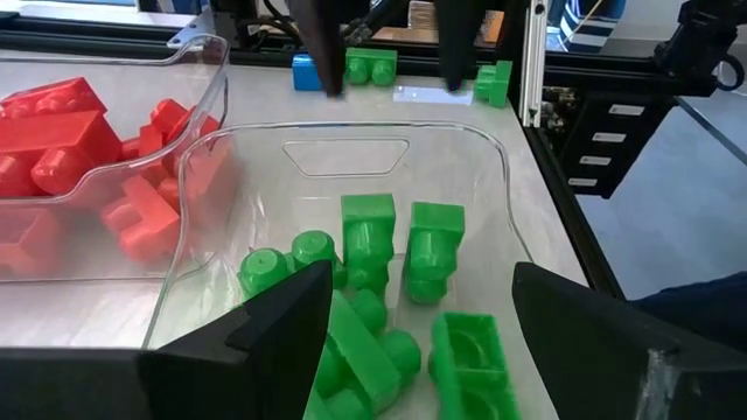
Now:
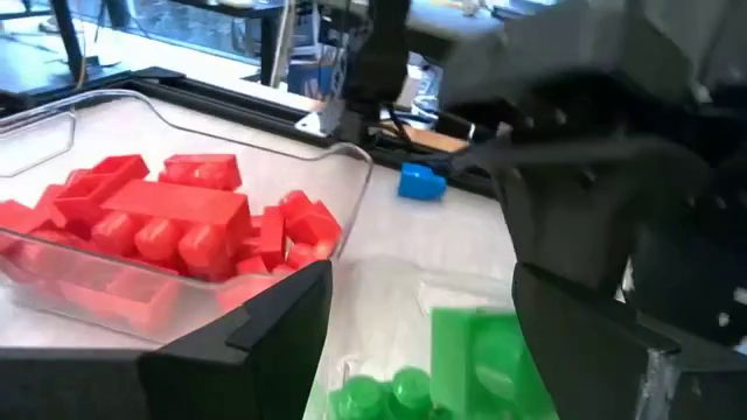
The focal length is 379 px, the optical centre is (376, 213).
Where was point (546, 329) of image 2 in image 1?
on the gripper
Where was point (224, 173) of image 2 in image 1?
[75, 98]
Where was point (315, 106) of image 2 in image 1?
[192, 21]
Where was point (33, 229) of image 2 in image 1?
out of view
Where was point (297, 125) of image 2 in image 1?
[168, 43]
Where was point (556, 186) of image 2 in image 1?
moved
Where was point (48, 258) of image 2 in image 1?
out of view
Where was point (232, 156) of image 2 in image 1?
[80, 79]
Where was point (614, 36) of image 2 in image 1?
moved
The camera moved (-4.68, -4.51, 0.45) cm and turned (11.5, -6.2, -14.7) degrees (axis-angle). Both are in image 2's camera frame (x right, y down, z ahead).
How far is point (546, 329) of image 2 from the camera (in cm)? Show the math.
Match in image 1: it moves with the camera, so can't triangulate
Depth ≈ 8.4 cm
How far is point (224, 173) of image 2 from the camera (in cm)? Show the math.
Match in image 1: (75, 98)
Lens distortion: small
Without the rotation = (75, 98) rotated by (-11.5, 6.2, 14.7) degrees = (174, 123)
Disparity in x = 174 − 224 = -50 px
Pixels from centre = 174 − 376 = -202 px
Depth = (focal length × move right − pixels from centre × move ahead) / disparity = (379 × (-4.68) − (-202) × 0.45) / (-50) = (-1773.72 − (-90.9)) / (-50) = -1682.82 / (-50) = 33.7 cm
